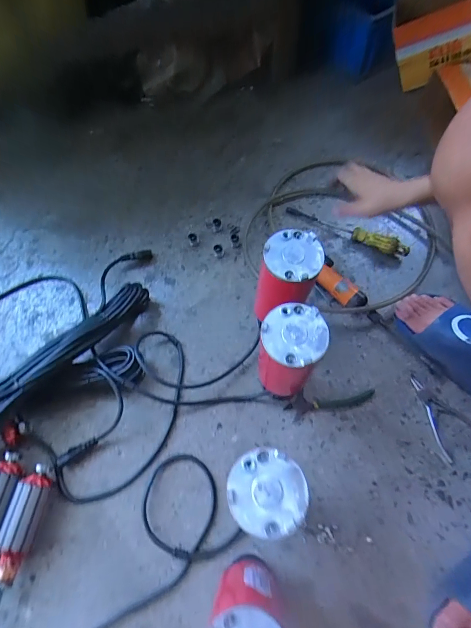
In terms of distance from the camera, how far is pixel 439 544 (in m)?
0.505

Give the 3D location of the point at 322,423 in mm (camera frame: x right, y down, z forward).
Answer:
(146, 184, 580)

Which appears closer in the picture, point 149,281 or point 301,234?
point 301,234

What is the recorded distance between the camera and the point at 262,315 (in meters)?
0.543

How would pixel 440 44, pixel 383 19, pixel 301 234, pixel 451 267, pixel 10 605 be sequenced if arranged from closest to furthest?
pixel 301 234 < pixel 10 605 < pixel 451 267 < pixel 440 44 < pixel 383 19

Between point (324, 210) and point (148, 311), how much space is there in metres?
0.444

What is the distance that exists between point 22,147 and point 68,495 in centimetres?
91.7

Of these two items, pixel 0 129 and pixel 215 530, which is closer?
pixel 215 530

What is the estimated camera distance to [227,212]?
785mm

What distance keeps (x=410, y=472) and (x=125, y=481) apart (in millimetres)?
452

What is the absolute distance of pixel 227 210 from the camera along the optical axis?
2.582 feet

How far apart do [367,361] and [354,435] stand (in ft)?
0.431

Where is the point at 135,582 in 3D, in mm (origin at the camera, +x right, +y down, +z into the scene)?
(-143, 386, 494)

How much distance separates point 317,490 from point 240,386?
20.1 centimetres

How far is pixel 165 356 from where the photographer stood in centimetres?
63.3

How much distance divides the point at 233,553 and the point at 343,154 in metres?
0.898

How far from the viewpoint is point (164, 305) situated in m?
0.676

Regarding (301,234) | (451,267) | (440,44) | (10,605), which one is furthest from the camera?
(440,44)

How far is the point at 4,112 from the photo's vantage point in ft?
2.927

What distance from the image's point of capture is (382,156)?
824 millimetres

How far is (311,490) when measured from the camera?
533 millimetres

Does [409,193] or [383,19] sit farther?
[383,19]

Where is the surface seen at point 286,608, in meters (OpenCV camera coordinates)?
(0.071, 0.407, 0.476)
